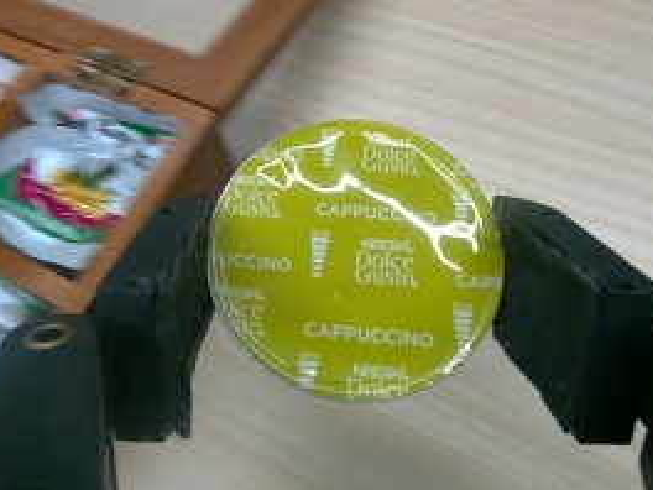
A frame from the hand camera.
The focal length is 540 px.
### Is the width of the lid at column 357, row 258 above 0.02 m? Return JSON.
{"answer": true}

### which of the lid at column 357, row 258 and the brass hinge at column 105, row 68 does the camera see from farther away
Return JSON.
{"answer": "brass hinge"}

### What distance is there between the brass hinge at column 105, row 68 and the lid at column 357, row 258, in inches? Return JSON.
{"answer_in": 5.1}

